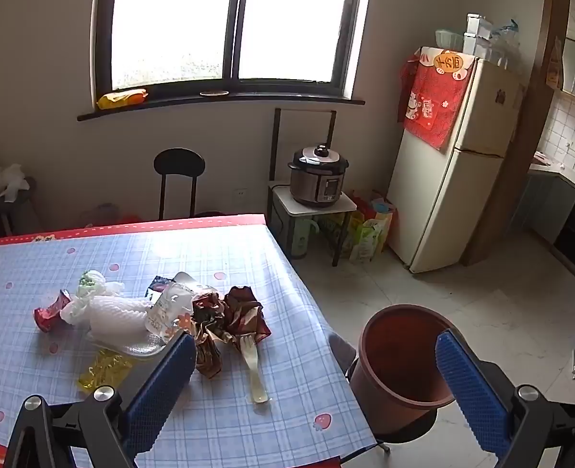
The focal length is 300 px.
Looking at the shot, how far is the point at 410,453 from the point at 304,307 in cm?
92.5

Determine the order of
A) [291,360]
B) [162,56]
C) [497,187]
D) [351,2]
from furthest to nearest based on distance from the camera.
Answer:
[497,187] > [351,2] > [162,56] > [291,360]

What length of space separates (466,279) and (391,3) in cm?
189.4

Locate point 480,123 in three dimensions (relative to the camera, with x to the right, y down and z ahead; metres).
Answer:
(0.974, -0.588, 1.203)

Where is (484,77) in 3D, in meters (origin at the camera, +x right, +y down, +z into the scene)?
(0.925, -0.780, 1.041)

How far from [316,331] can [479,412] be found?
0.432m

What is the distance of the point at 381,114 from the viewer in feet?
5.619

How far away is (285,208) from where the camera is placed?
58.94 inches

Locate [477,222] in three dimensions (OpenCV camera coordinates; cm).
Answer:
(127.2, -9.1, 169.2)

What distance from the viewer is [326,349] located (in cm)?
45.1

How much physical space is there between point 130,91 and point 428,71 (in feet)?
5.224

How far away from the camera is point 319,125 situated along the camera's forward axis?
64.51 inches

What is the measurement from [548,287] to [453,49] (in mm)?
2053

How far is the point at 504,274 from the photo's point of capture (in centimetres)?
184.5

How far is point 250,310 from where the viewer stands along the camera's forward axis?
0.507 meters

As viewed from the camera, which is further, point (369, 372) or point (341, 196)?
point (341, 196)

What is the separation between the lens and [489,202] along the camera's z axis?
63.79 inches

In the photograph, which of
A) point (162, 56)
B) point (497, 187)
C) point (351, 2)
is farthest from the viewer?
point (497, 187)

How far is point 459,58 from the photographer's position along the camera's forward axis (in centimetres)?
111.9

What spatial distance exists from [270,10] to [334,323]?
5.662ft

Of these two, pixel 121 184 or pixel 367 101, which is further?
pixel 367 101

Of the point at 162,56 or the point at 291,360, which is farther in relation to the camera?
the point at 162,56

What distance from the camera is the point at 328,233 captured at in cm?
186.4
